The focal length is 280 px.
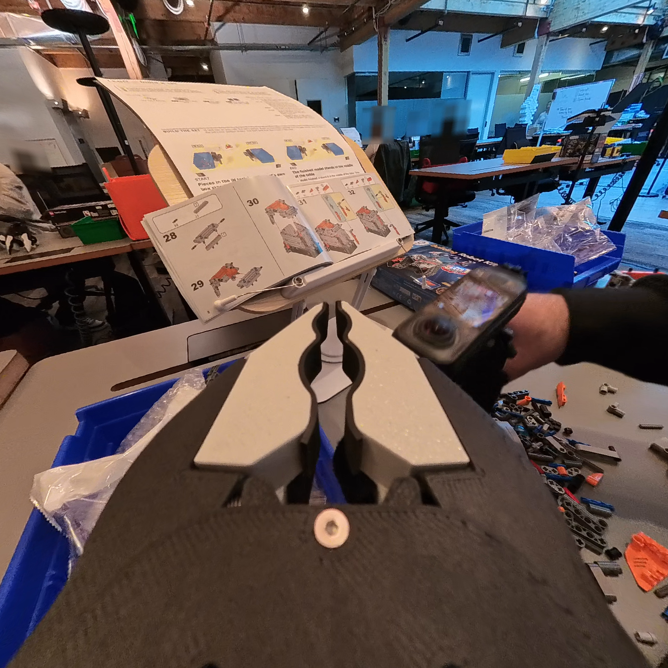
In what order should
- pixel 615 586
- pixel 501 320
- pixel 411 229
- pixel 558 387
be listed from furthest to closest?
pixel 411 229
pixel 558 387
pixel 615 586
pixel 501 320

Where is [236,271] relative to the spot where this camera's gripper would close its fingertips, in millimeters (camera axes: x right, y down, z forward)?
(-105, -51, 150)

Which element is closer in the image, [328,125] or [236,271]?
[236,271]

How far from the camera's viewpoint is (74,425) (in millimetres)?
399

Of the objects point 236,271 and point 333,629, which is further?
point 236,271

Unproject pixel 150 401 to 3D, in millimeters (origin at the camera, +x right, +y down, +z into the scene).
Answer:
(-201, 73, 306)

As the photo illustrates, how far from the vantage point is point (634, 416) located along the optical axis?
0.348 meters

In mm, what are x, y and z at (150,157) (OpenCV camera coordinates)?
(-203, -195, 309)

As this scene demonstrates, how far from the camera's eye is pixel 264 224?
317 mm

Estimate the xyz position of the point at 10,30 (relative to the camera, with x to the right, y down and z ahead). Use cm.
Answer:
(-449.9, -421.9, 389.9)

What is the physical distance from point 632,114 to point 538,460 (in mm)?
6182

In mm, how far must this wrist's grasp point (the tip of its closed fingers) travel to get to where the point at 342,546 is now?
116

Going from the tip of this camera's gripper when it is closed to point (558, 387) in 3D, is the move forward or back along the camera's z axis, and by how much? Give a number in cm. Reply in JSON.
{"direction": "forward", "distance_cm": 23.3}

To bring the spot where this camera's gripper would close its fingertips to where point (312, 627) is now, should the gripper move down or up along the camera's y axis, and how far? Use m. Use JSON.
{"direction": "down", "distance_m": 0.056}

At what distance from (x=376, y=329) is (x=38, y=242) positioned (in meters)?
2.287

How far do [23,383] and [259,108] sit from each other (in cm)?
60.8

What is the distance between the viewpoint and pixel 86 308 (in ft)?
7.654

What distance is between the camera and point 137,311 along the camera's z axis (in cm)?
190.8

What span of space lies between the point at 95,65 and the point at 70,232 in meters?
1.570

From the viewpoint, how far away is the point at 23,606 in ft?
0.556

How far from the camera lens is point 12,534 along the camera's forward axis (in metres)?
0.286

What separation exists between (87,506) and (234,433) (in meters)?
0.211

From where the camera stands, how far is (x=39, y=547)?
191mm

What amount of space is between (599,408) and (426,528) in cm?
45.6

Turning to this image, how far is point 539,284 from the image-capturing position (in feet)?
1.920

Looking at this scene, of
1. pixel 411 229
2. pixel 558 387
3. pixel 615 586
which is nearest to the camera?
pixel 615 586

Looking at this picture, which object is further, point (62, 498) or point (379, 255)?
point (379, 255)
